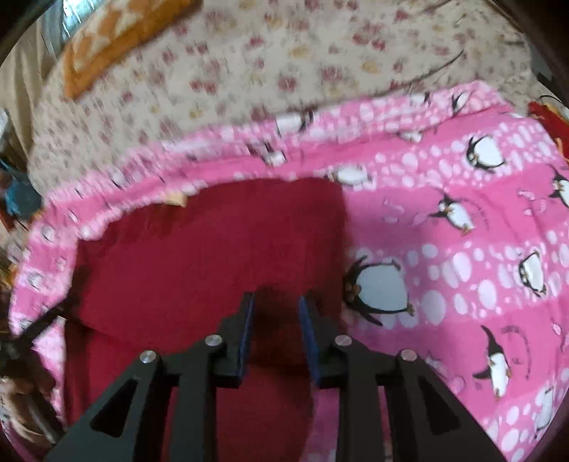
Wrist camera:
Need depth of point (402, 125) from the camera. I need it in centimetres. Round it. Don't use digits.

Twenty-one centimetres.

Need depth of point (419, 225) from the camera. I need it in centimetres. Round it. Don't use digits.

Fifteen centimetres.

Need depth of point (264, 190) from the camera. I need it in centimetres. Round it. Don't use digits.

Twenty centimetres.

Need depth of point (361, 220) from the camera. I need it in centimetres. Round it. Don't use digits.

Eighteen centimetres.

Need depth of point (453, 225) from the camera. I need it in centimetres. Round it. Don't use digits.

Fourteen centimetres.

